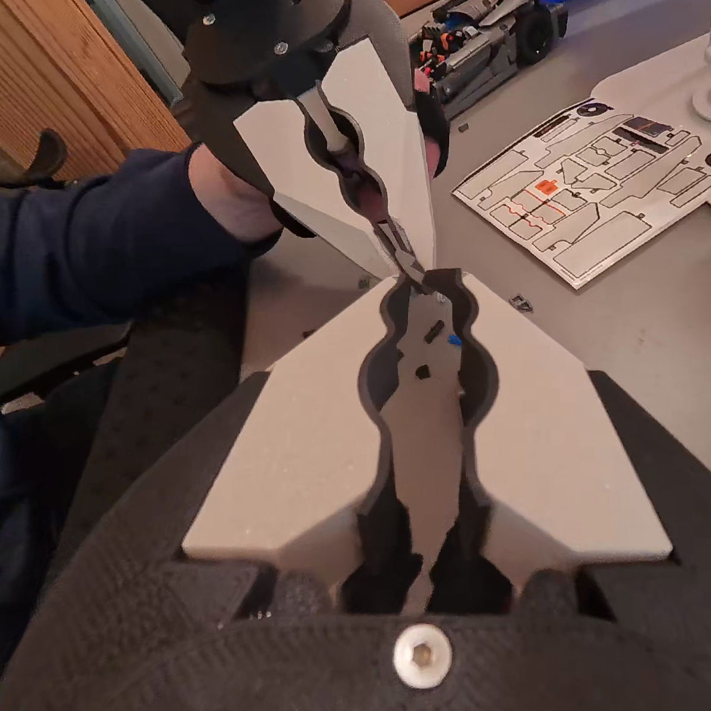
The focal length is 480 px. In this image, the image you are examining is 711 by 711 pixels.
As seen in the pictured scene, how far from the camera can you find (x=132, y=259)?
400 mm

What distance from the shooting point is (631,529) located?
0.06 m

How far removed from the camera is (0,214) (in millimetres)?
421

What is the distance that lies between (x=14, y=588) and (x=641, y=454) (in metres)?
0.42

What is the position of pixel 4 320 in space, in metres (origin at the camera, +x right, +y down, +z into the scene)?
(-0.275, -0.032, 0.439)

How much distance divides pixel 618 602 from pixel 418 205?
5.26 inches

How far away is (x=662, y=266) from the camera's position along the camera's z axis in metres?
0.25

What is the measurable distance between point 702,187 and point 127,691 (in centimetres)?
33.8

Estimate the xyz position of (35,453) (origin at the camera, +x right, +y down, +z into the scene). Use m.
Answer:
(-0.252, 0.076, 0.447)

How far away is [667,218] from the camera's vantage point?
10.11 inches

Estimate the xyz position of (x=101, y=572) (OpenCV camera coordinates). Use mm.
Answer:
(-30, 27, 68)

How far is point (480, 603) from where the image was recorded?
197mm

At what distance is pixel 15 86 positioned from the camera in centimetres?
70.3

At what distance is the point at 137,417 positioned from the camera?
1.138ft

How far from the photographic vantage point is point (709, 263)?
233 mm
